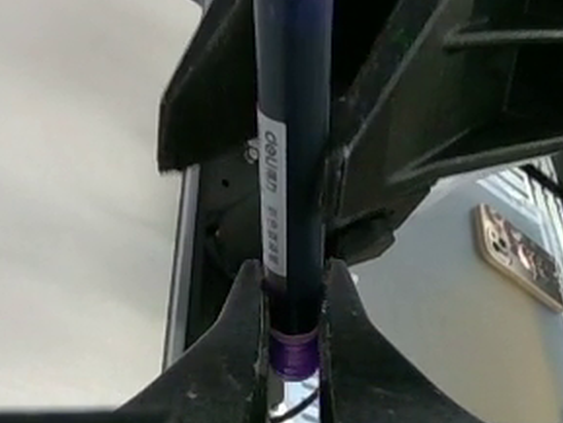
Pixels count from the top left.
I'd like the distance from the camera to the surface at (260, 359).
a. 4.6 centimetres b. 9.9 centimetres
b
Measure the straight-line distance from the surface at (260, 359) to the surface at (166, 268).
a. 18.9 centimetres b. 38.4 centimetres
b
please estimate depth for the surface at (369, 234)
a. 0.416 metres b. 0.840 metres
a
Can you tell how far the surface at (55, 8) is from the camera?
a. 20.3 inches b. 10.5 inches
a
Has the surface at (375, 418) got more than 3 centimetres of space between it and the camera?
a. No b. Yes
b
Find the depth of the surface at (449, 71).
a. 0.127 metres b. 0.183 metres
a
